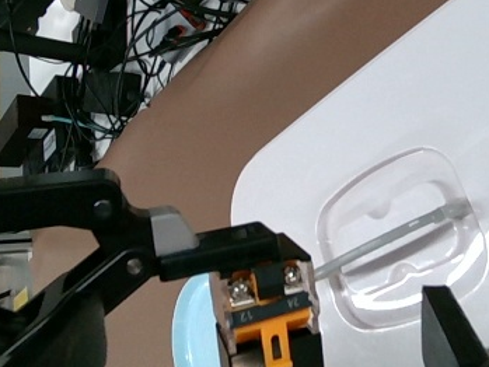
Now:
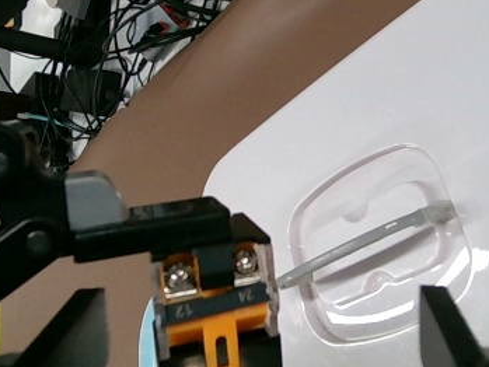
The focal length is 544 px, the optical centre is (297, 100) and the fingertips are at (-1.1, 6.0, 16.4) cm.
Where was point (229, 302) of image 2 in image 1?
[280, 308]
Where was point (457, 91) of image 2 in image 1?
[470, 98]
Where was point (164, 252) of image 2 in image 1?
[229, 271]
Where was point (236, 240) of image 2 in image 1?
[283, 258]
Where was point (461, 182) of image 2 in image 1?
[476, 182]
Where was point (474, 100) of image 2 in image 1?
[485, 106]
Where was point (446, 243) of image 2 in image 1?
[463, 236]
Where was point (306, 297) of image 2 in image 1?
[335, 288]
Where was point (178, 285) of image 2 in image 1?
[240, 295]
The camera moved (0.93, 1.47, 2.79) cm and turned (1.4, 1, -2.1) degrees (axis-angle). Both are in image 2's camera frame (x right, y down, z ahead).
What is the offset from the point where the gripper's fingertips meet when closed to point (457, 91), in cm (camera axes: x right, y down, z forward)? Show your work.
Same point in image 1: (470, 98)
Lens distortion: small
With the camera's turn undone = (470, 98) rotated by (-1.4, -1, 2.1) degrees = (459, 117)
Shift in y = 117 - 91 = 26 px
Pixels from centre = 117 - 100 = 17 px
Depth = (focal length * move down - pixels from centre * move ahead) / shift = (544 * 1.47 - 17 * 2.79) / 26 = (799.68 - 47.43) / 26 = 752.25 / 26 = 28.9 cm
Right of the camera = (x - centre x) * depth / focal length = (457 - 297) * 28.9 / 544 = 8.5 cm
Down from the camera = (y - centre y) * depth / focal length = (91 - 100) * 28.9 / 544 = -0.5 cm
Offset = (right, down, depth) - fingertips = (8.5, -0.5, 28.9) - (-1.1, 6.0, 16.4) = (9.6, -6.5, 12.5) cm
Between the fingers? no
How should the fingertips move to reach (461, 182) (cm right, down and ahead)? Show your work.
Same point in image 1: (476, 182)
Lens distortion: small
With the camera's turn undone = (476, 182) rotated by (-1.4, -1, 2.1) degrees = (463, 201)
Shift in y = 201 - 182 = 19 px
Pixels from centre = 201 - 100 = 101 px
Depth = (focal length * move down - pixels from centre * move ahead) / shift = (544 * 1.47 - 101 * 2.79) / 19 = (799.68 - 281.79) / 19 = 517.89 / 19 = 27.3 cm
Right of the camera = (x - centre x) * depth / focal length = (461 - 297) * 27.3 / 544 = 8.2 cm
Down from the camera = (y - centre y) * depth / focal length = (182 - 100) * 27.3 / 544 = 4.1 cm
Offset = (right, down, depth) - fingertips = (8.2, 4.1, 27.3) - (-1.1, 6.0, 16.4) = (9.3, -1.9, 10.9) cm
Between the fingers? no
